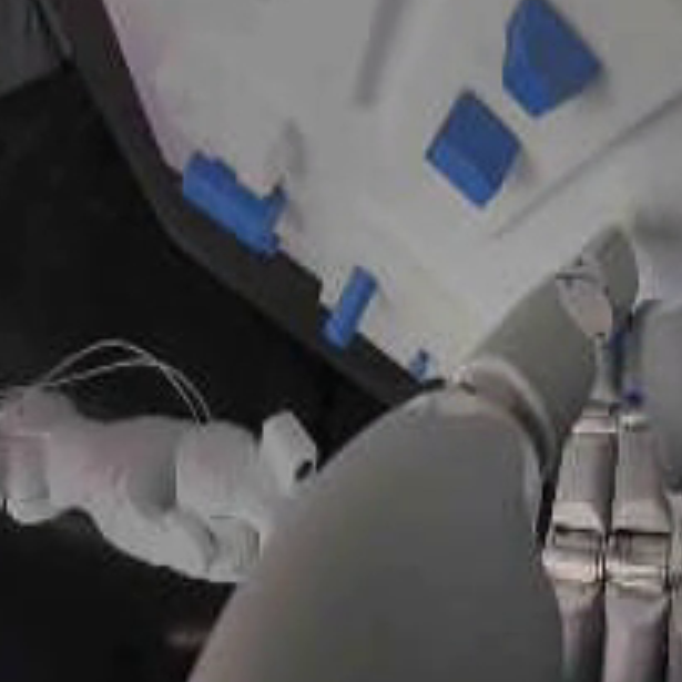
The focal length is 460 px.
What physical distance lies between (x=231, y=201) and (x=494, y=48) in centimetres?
20.2

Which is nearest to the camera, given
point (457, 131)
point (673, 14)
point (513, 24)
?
point (673, 14)

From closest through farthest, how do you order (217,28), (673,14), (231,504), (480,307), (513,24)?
(673,14), (513,24), (217,28), (480,307), (231,504)

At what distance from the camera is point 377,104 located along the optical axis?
0.161 m

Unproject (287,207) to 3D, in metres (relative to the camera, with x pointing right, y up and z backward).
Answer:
(-0.036, 0.069, -0.300)

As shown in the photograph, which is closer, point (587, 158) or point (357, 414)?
point (587, 158)

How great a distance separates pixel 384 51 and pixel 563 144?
62 millimetres

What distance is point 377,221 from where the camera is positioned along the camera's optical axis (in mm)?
227

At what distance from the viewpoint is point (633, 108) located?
0.285ft

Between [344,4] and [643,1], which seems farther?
[344,4]

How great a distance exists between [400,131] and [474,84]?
0.148ft

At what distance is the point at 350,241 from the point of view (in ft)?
0.878

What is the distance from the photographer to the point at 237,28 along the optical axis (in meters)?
0.169

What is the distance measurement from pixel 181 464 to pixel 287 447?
9.9 cm

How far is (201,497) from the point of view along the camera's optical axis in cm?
36.1

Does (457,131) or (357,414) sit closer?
(457,131)

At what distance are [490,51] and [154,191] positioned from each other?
522 mm

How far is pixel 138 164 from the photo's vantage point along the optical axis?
0.496 meters

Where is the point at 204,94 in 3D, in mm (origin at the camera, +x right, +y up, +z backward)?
(-70, 95, -216)

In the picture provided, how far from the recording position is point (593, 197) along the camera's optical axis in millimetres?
123

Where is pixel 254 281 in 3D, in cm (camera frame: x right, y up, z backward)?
(-11.4, 6.3, -60.6)

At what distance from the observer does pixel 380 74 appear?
14.8 cm

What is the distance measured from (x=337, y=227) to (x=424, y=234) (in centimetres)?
7.4
